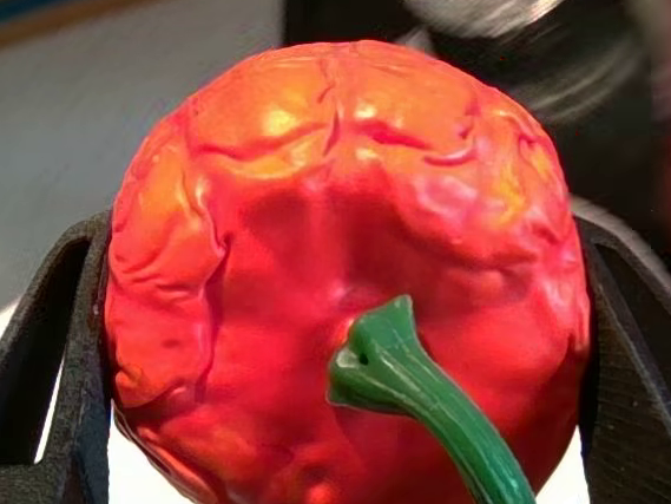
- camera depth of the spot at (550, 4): 261 mm.
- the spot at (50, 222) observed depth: 304 mm.
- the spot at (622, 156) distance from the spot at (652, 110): 18 mm.
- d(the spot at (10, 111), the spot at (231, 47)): 109 mm.
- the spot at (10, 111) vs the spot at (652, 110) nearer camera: The spot at (652, 110).
